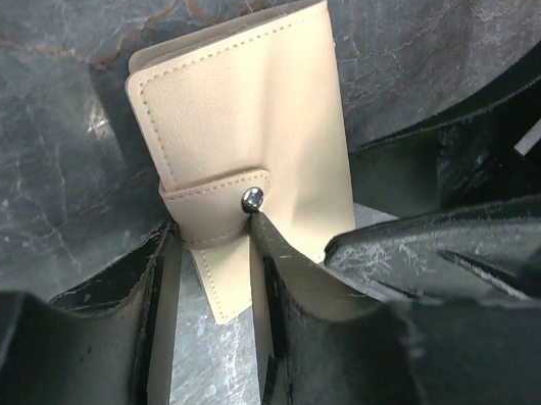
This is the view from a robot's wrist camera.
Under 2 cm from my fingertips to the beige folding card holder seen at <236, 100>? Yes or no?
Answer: no
